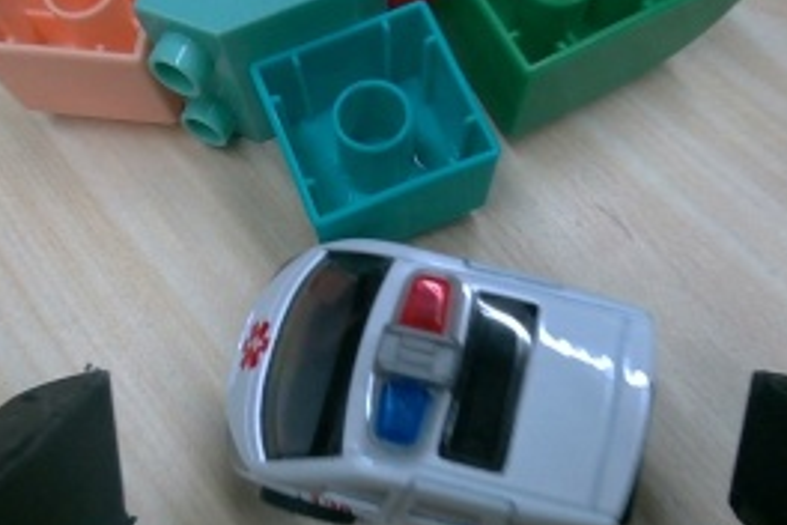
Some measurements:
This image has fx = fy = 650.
A point further along the ray from the green brick near (573, 37) past the pink brick near (64, 43) lies on which side of the pink brick near (64, 43), right or left?
a) left
b) right

a

If a robot asked for the rightmost of the white toy ambulance and the green brick near (573, 37) picked the white toy ambulance, did it make a mistake?
a) yes
b) no

a

From the camera's view, is the claim 'the teal brick near (380, 126) is not right of the pink brick near (64, 43)' mistaken?
a) yes
b) no

a

Suppose a cable pulls the white toy ambulance and the green brick near (573, 37) toward the lens at the same speed. Does the white toy ambulance arrive first?
a) yes
b) no

a

